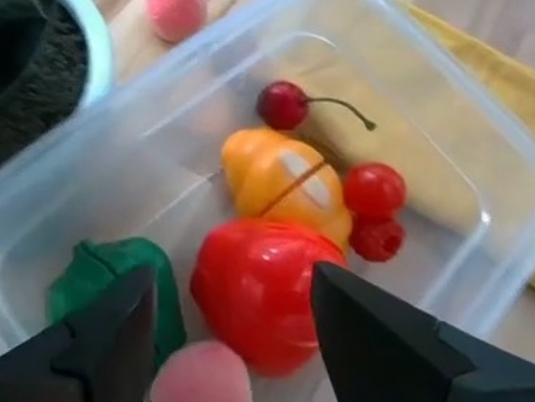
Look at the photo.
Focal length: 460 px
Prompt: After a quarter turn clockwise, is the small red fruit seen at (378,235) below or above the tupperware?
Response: below

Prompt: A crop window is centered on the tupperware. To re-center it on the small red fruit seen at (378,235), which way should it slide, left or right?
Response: right

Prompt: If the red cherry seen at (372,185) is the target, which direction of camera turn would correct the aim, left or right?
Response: right

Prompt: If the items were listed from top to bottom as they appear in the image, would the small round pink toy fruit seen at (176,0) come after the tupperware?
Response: no

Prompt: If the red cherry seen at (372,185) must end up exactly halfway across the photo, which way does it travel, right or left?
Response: left

